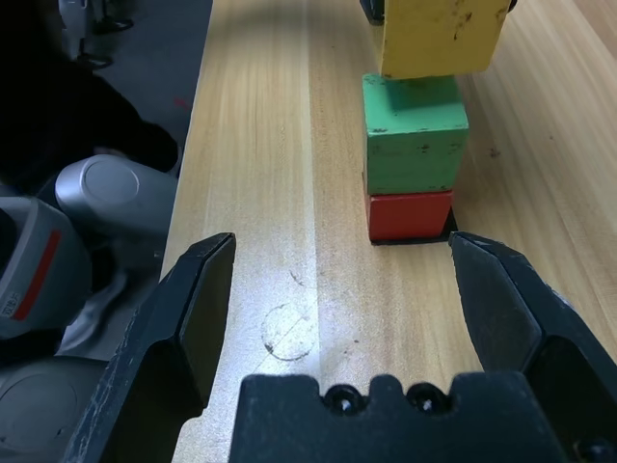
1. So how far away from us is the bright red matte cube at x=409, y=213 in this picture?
Roughly 191 millimetres.
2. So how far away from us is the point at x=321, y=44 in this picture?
Roughly 312 millimetres.
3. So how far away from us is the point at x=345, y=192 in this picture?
Roughly 233 millimetres.
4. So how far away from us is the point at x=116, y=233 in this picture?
Roughly 432 millimetres.
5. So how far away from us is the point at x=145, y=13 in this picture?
Roughly 1877 millimetres.
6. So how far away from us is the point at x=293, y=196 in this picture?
Roughly 236 millimetres.
